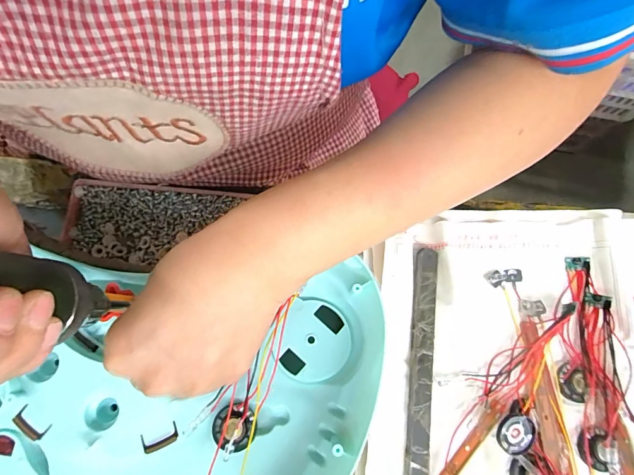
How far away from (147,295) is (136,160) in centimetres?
9.6

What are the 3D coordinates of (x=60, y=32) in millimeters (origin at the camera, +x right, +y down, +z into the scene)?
(-91, -73, 128)

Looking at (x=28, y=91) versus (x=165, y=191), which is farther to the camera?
(x=165, y=191)

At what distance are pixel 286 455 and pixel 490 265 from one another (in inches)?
8.30

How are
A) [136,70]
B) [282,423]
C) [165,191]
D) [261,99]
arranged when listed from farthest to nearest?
[165,191] → [282,423] → [261,99] → [136,70]

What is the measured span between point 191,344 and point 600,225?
1.028 ft

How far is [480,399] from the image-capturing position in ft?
0.874

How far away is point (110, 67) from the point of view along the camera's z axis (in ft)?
0.470

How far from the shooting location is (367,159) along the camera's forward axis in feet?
0.573

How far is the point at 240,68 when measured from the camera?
0.148 metres

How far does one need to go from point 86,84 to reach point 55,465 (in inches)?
8.84

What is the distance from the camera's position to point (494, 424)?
259mm

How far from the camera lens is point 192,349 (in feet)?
0.550

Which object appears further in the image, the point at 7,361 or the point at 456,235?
the point at 456,235

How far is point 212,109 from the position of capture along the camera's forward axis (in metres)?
0.174

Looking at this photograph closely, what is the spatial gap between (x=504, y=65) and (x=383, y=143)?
6.6 cm

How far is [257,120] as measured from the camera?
0.615ft

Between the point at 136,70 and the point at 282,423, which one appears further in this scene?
the point at 282,423

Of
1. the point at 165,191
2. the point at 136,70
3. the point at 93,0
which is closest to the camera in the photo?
the point at 93,0

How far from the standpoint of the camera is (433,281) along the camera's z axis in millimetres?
288

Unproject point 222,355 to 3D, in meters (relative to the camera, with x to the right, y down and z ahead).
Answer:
(-0.046, 0.057, 0.174)

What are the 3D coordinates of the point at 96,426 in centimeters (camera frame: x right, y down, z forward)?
(-14.0, 12.0, 22.8)
